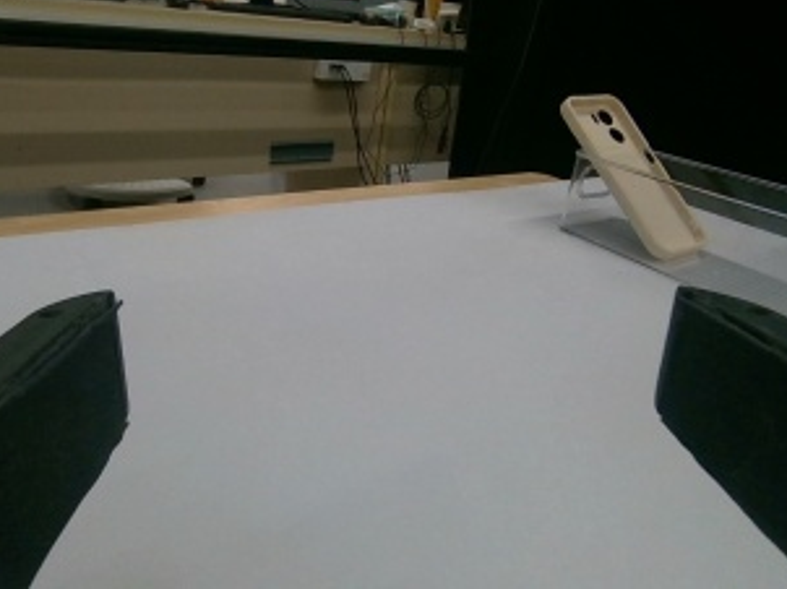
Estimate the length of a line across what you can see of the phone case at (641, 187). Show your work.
Real span ~ 17.5 cm
Edge pixels: (583, 97), (687, 257)
Span in the image = sqrt((687 - 583)**2 + (257 - 97)**2) = 191 px
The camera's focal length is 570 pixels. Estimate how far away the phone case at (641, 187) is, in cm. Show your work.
Distance = focal length * real span / span in the image = 570 * 17.5 / 191 = 52.2 cm
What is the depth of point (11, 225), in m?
0.465
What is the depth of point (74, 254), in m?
0.381
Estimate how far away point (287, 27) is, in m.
1.488
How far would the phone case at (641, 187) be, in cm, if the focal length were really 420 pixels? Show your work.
Distance = focal length * real span / span in the image = 420 * 17.5 / 191 = 38.5 cm
